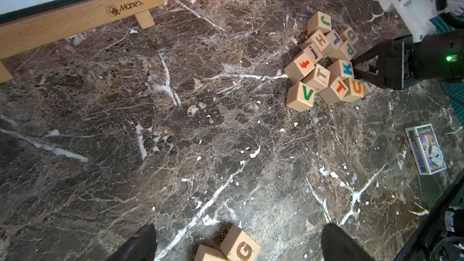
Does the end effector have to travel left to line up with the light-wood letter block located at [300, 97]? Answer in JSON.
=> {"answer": false}
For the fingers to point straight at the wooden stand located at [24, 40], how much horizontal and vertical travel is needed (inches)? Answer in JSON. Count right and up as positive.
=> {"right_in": -7.1, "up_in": 2.9}
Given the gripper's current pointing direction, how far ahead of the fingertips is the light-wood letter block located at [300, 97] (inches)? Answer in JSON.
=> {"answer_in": 8.1}
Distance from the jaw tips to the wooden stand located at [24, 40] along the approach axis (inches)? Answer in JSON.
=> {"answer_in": 4.4}
